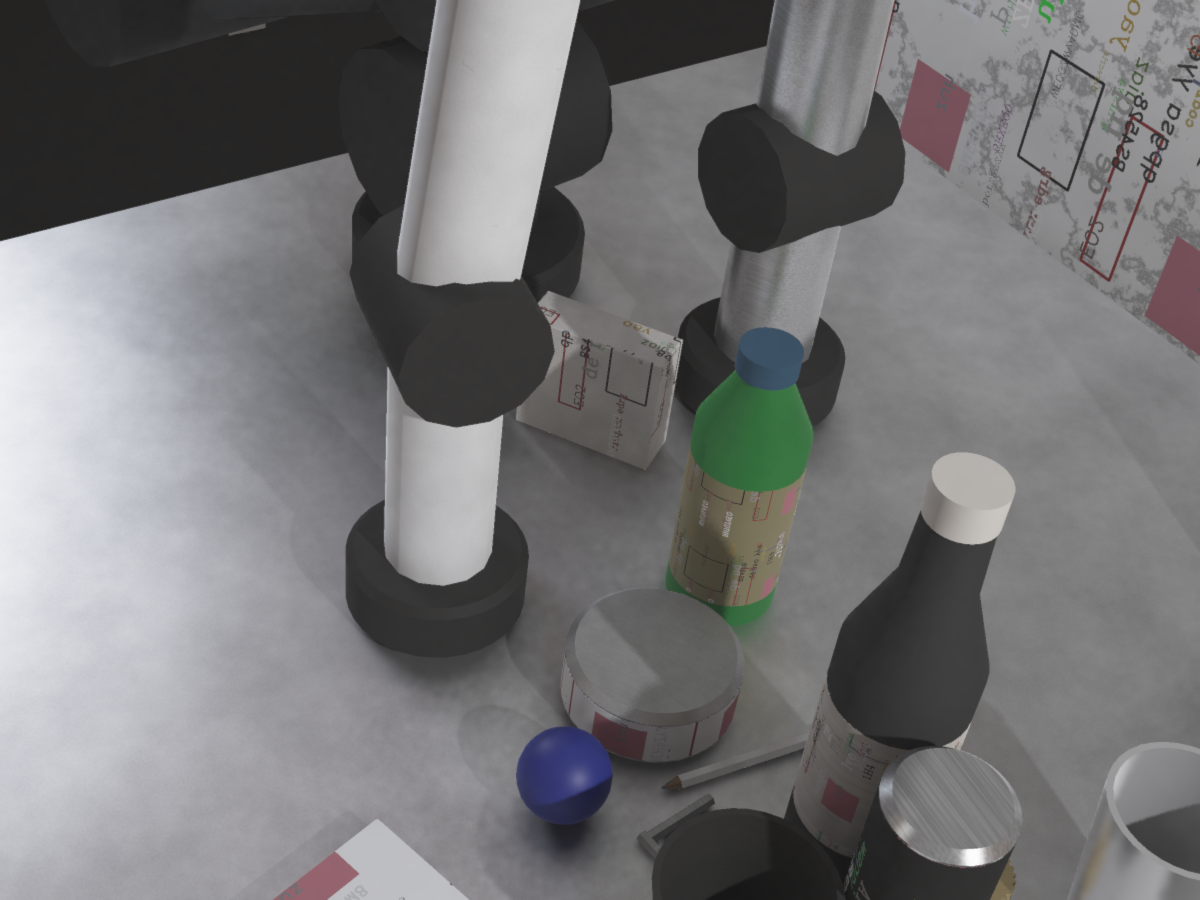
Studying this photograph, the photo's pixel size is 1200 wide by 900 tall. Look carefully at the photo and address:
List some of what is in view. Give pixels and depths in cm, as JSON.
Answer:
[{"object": "box", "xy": [605, 382], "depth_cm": 89.1}, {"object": "bottle", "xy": [743, 481], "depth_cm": 77.0}]

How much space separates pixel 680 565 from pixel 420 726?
15.4cm

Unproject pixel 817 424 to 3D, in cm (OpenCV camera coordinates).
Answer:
(12.7, -1.5, 96.2)

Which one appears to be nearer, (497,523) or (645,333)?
(497,523)

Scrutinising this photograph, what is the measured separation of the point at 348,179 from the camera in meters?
1.101

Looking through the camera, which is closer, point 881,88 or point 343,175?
point 343,175

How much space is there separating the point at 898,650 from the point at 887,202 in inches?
13.35

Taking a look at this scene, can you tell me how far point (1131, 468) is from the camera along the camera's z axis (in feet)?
3.156

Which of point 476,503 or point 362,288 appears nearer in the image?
point 362,288

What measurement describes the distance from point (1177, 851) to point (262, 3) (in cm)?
63.9

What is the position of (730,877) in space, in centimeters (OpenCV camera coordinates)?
(5.4, 17.6, 67.9)

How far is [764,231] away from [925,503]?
0.297 metres

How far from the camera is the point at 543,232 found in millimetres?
1018

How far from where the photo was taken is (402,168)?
0.942 metres

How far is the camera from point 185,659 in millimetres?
785

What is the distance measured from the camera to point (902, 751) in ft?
2.108

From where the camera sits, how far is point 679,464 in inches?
36.38

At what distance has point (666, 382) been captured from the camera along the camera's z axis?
2.913 ft
